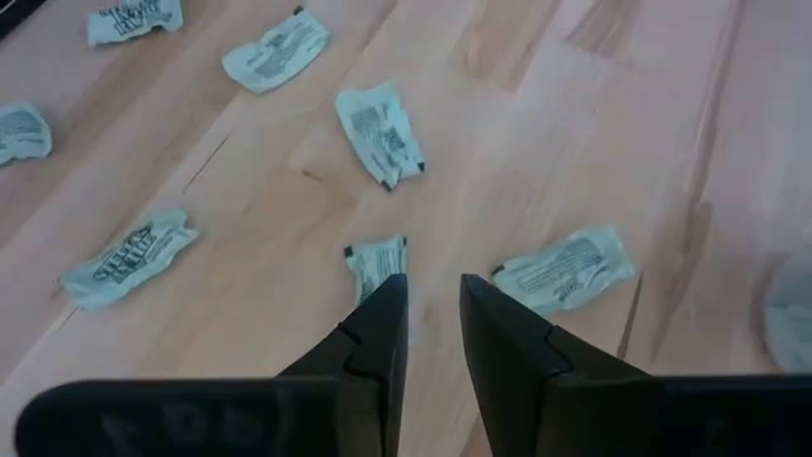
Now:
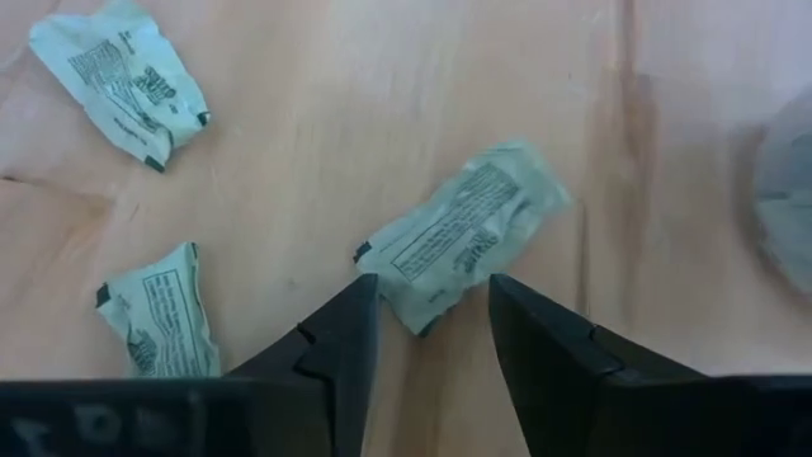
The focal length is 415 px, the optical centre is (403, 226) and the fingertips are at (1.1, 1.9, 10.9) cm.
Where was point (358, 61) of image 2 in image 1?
[515, 147]
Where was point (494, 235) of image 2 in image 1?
[581, 282]
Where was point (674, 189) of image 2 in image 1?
[709, 283]
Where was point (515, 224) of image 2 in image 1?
[596, 279]
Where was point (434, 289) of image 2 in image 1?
[539, 304]
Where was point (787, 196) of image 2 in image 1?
[786, 307]
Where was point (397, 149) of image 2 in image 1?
[530, 213]
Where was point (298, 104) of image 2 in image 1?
[475, 168]
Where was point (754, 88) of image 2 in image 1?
[789, 227]
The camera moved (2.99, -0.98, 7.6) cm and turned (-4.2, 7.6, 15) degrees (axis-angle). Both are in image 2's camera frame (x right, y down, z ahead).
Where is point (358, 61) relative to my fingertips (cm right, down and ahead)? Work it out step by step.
Match in image 1: (515, 147)
Lens distortion: small
Corrected for the turn = (515, 147) rotated by (4.2, -7.6, -15) degrees = (432, 98)
Parallax in x = 432 - 358 = 74 px
Pixels from centre = 432 - 403 = 29 px
Depth = (focal length × move right - pixels from centre × move ahead) / parallax = (415 × 2.99 - 29 × 7.6) / 74 = (1240.85 - 220.4) / 74 = 1020.45 / 74 = 13.8 cm
Right of the camera = (x - centre x) × depth / focal length = (358 - 403) × 13.8 / 415 = -1.5 cm
Down from the camera = (y - centre y) × depth / focal length = (61 - 226) × 13.8 / 415 = -5.5 cm
From the fingertips = (right, down, depth) - fingertips = (-1.5, -5.5, 13.8) - (1.1, 1.9, 10.9) = (-2.6, -7.4, 2.9) cm
Between the fingers? no
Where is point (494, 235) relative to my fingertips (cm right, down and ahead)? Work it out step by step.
Match in image 1: (581, 282)
Lens distortion: small
Corrected for the turn = (581, 282) rotated by (4.2, -7.6, -15) degrees = (523, 211)
Parallax in x = 523 - 494 = 29 px
Pixels from centre = 523 - 403 = 120 px
Depth = (focal length × move right - pixels from centre × move ahead) / parallax = (415 × 2.99 - 120 × 7.6) / 29 = (1240.85 - 912) / 29 = 328.85 / 29 = 11.3 cm
Right of the camera = (x - centre x) × depth / focal length = (494 - 403) × 11.3 / 415 = 2.5 cm
Down from the camera = (y - centre y) × depth / focal length = (235 - 226) × 11.3 / 415 = 0.2 cm
From the fingertips = (right, down, depth) - fingertips = (2.5, 0.2, 11.3) - (1.1, 1.9, 10.9) = (1.4, -1.7, 0.4) cm
Between the fingers? maybe
